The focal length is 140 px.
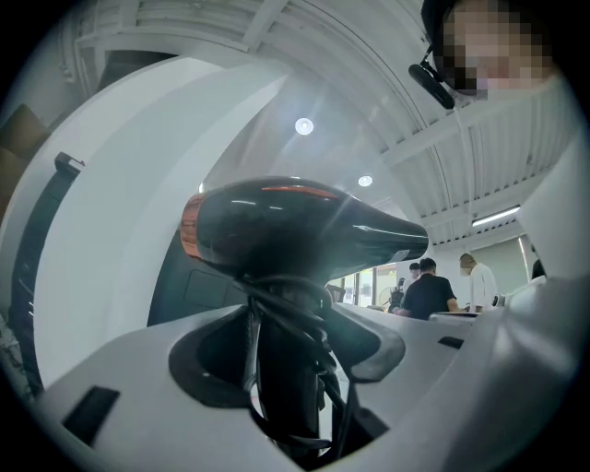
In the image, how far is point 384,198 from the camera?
514.2 cm

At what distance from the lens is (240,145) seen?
4578 millimetres

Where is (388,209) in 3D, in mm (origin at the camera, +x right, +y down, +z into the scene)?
(3974, -1109, 5163)

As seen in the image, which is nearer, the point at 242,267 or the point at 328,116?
the point at 242,267

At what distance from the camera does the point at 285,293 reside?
9.4cm

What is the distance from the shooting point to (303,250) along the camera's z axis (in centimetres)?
9.3

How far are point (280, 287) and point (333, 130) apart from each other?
1.630 m

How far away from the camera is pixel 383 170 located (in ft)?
4.909

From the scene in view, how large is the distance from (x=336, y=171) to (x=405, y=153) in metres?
3.914

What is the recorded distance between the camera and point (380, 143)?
134.6 centimetres

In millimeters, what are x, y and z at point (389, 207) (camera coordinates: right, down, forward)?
(3993, -1182, 5117)

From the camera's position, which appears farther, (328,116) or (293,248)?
(328,116)

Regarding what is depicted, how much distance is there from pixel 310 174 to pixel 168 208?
18.379 feet

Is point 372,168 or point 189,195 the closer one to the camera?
point 189,195

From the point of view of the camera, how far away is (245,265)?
0.094m

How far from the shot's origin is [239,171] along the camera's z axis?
18.515 feet

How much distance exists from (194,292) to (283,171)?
19.062 feet

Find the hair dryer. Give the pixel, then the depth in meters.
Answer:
[295,226], 0.088 meters
